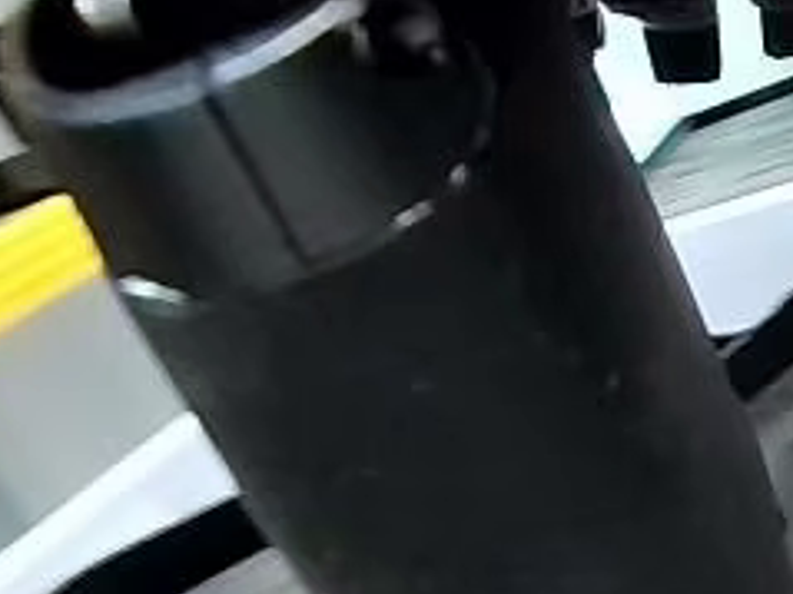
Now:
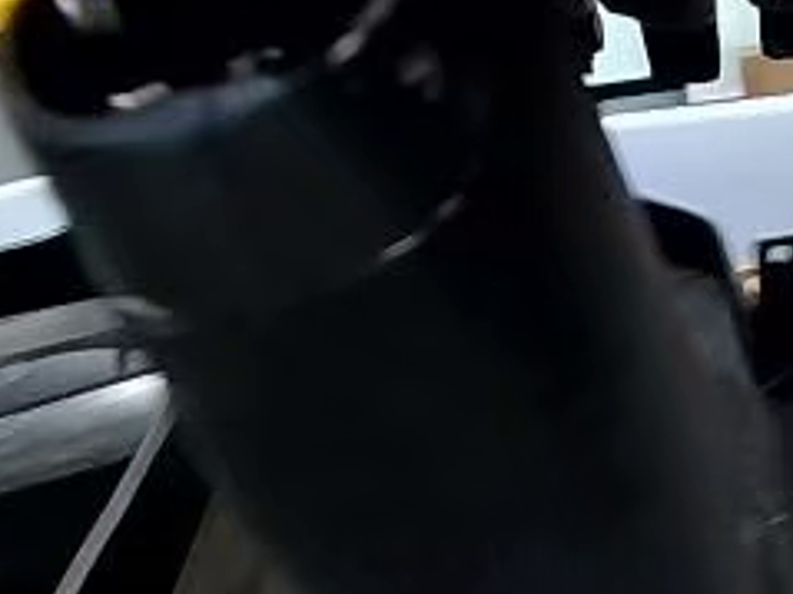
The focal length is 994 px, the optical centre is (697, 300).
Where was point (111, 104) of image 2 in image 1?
on the gripper
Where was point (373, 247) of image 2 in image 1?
on the gripper
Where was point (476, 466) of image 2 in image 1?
on the gripper
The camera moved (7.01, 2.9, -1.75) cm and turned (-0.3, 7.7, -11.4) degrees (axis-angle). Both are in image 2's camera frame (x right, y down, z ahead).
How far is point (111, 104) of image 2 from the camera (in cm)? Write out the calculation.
Same point in image 1: it moves with the camera, so can't triangulate
Depth ~ 5.0 cm
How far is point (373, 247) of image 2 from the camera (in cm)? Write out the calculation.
Same point in image 1: it moves with the camera, so can't triangulate
Depth ~ 5.2 cm
